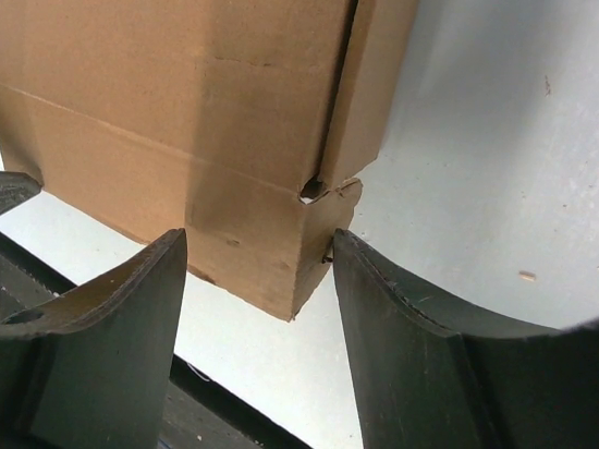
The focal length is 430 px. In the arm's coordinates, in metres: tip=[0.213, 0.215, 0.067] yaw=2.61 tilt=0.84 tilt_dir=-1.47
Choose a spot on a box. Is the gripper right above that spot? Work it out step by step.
Box: at (182, 69)
Where the gripper would land: (258, 238)
Offset right in the image ≈ -0.022 m
Offset up in the image ≈ 0.057 m
Image right, in the arm's axes = (cos(yaw), sin(yaw)) = (cos(2.61), sin(2.61)) = (-0.862, 0.507)
Image up, in the arm's axes = (-sin(yaw), cos(yaw)) = (-0.507, -0.862)
Move = offset right * image right + offset up * image up = -0.022 * (-0.862, 0.507) + 0.057 * (-0.507, -0.862) = (-0.010, -0.060) m
Target = tip + move = (0.213, 0.215) + (-0.010, -0.060) = (0.203, 0.155) m
Distance to move = sqrt((-0.010)^2 + (-0.060)^2) = 0.061 m
Lined up (within 0.02 m)? 0.061 >= 0.02, so no
